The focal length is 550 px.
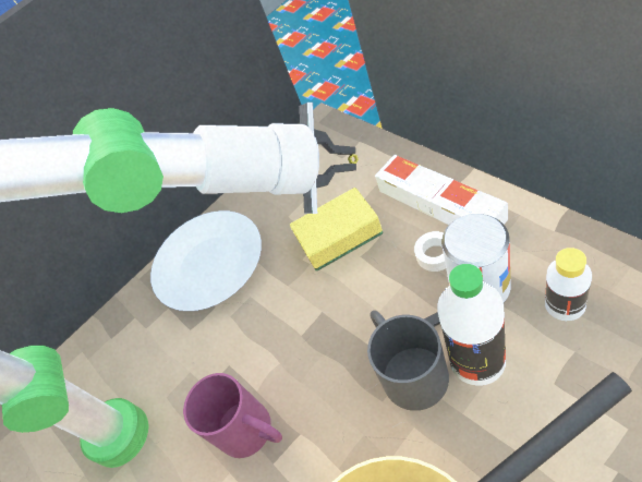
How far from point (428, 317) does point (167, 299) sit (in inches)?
15.01

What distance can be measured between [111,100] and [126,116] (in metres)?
0.386

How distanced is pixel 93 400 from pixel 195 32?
56.2 cm

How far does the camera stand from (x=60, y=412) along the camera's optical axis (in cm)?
58.5

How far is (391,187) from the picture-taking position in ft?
2.636

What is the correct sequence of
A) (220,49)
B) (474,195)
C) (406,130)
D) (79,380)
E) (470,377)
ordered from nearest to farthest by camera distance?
1. (470,377)
2. (474,195)
3. (79,380)
4. (220,49)
5. (406,130)

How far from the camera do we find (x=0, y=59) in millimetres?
696

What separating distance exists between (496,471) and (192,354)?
43.9cm

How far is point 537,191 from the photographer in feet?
3.187

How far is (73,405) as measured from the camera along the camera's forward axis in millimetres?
614

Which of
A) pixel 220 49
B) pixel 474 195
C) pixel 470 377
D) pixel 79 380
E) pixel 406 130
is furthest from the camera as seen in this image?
pixel 406 130

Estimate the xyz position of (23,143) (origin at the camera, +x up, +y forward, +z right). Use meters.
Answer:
(0.074, 0.423, -0.227)

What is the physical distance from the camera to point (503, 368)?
622mm

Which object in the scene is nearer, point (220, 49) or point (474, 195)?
point (474, 195)

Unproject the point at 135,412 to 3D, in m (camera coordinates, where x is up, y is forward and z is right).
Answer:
(-0.218, 0.700, -0.235)

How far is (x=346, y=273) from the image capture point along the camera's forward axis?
0.772 m

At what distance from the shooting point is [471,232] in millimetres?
621

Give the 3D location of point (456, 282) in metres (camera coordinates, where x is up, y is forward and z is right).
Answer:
(-0.039, 0.505, 0.124)

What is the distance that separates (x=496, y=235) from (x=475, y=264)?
0.043m

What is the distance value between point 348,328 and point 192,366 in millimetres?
221

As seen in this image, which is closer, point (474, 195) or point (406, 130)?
point (474, 195)

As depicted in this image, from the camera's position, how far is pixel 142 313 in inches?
32.86
